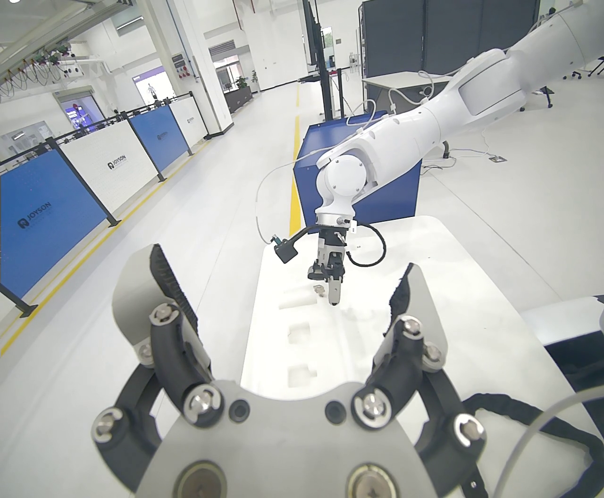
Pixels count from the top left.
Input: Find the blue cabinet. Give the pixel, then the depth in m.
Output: <391, 196>, 0.77 m
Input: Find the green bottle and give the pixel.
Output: I can't see the green bottle here.
